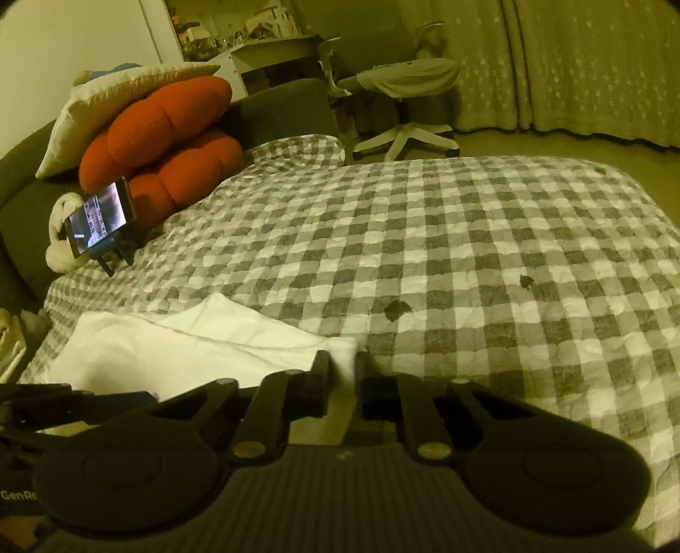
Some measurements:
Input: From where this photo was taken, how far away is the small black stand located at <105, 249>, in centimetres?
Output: Looks like 39.3 cm.
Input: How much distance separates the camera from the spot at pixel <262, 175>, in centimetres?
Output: Maybe 52.7 cm.
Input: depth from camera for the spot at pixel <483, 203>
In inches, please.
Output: About 10.0 in from the camera.
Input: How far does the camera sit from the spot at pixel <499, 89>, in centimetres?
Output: Somewhere near 130.1 cm.
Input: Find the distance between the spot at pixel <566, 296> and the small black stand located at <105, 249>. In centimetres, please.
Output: Around 56.3 cm, point to point.
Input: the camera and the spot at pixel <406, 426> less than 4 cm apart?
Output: No
